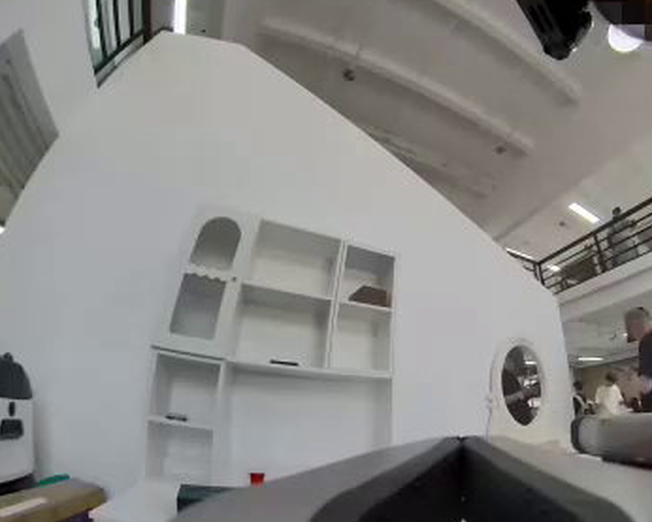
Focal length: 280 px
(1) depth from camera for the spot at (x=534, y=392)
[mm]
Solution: around 1468 mm
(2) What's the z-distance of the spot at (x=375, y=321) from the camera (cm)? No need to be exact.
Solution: around 147 cm
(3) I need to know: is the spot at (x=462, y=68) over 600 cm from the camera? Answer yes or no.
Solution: no
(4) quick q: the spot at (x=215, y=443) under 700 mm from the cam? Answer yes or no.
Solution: no
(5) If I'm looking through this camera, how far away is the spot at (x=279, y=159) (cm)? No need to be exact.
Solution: around 188 cm
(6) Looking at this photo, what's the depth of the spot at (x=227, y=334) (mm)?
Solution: around 1136 mm
